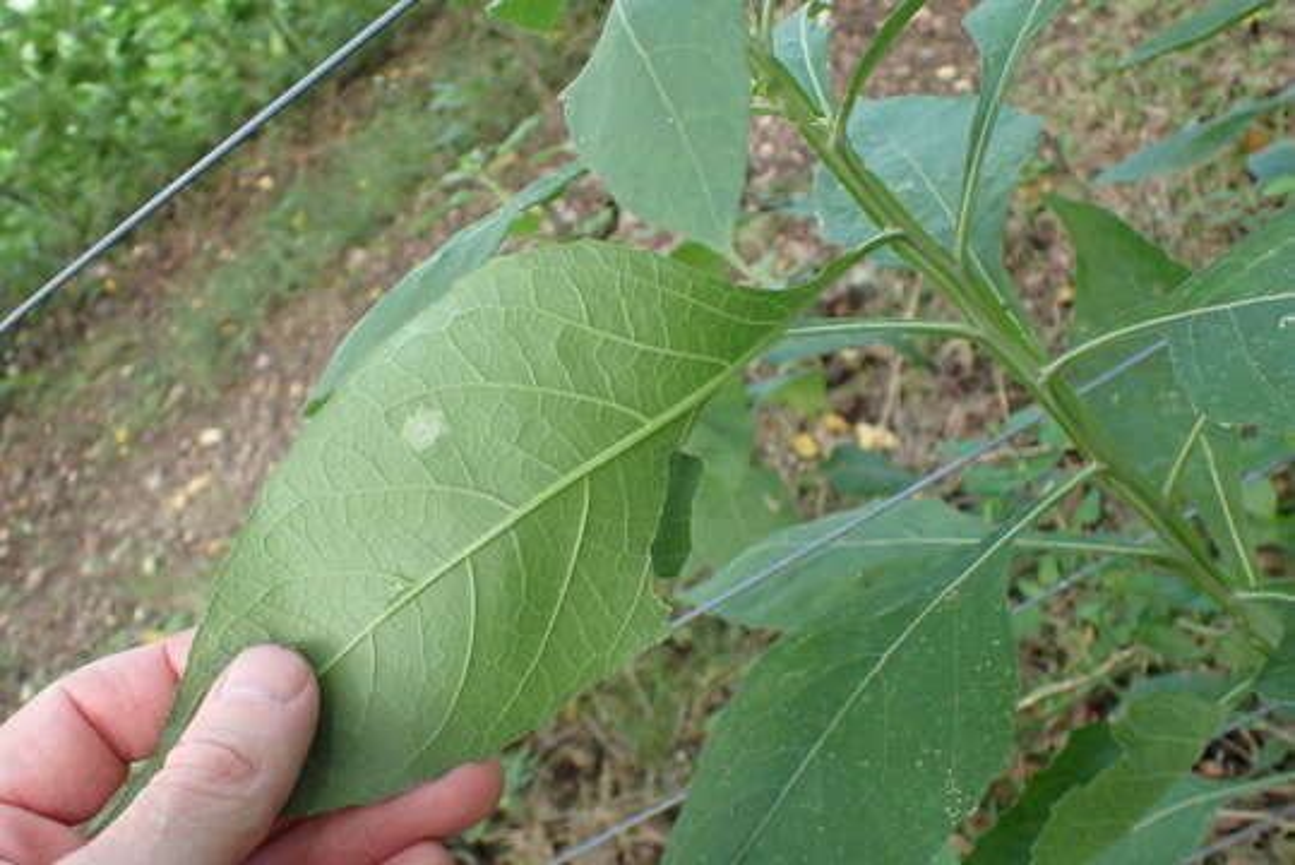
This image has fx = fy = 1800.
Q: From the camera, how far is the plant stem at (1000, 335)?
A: The distance between the lens and the plant stem at (1000, 335) is 0.344 m.
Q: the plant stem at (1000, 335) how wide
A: Edge to edge, the plant stem at (1000, 335) spans 0.008 m.
